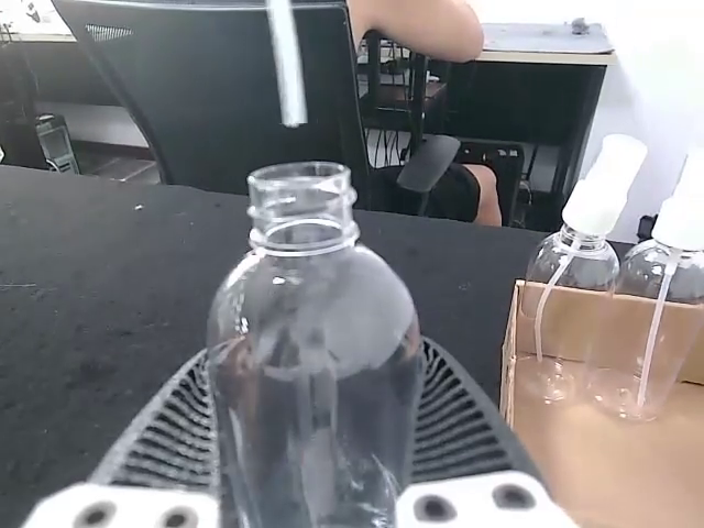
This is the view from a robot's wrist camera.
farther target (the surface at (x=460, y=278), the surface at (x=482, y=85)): surface at (x=482, y=85)
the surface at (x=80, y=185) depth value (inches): 20.4
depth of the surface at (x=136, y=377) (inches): 11.6
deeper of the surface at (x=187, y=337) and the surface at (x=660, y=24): surface at (x=660, y=24)
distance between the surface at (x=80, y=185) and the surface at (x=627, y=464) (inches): 20.7
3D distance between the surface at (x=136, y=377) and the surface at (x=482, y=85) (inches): 62.1
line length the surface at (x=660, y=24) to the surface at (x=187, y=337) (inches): 59.9
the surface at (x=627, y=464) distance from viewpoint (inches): 9.5
